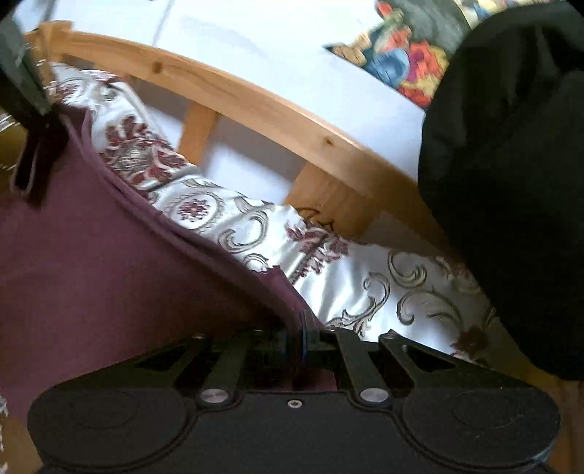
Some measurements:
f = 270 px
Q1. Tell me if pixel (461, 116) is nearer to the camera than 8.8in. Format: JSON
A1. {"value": true}

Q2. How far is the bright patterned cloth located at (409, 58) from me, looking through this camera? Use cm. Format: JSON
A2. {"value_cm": 28.6}

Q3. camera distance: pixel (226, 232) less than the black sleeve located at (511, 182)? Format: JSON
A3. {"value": false}

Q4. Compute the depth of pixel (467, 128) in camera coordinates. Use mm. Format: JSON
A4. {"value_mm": 106}

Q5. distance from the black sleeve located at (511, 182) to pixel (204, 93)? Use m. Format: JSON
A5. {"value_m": 0.374}

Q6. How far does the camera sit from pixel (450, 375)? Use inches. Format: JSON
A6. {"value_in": 2.4}

